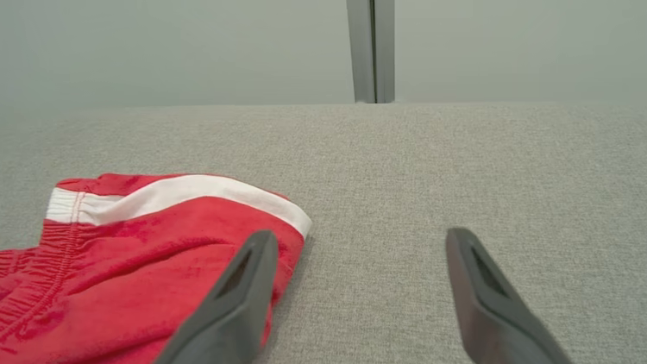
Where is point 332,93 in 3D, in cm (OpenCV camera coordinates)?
(1.7, -16.0, 78.9)

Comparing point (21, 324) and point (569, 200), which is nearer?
point (21, 324)

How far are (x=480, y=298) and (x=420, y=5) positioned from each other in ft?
2.208

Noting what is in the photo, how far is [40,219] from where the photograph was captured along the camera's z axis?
0.336 meters

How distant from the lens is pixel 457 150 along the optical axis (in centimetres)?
35.8

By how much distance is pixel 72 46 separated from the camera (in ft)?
2.720

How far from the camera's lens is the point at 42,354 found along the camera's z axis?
0.179 meters

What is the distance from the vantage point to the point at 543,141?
36.0 centimetres

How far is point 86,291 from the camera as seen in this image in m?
0.206

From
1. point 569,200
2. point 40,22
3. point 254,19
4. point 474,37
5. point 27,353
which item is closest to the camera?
point 27,353

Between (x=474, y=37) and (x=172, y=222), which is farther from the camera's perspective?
(x=474, y=37)

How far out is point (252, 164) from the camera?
0.365 meters

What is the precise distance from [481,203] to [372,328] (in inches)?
5.05

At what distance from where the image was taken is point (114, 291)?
7.88 inches

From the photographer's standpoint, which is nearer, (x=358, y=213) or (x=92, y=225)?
(x=92, y=225)

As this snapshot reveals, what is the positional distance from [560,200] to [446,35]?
1.541 feet

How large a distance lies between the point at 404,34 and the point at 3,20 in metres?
0.746

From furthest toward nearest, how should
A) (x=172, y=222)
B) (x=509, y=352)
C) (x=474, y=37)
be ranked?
1. (x=474, y=37)
2. (x=172, y=222)
3. (x=509, y=352)

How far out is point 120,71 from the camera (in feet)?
2.763

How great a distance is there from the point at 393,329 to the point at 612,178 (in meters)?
0.212

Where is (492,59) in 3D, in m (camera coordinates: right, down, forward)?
(0.275, -0.198, 0.691)

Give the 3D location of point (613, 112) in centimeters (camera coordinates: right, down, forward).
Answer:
(28.5, -6.9, 40.6)

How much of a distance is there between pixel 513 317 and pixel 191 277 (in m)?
0.164
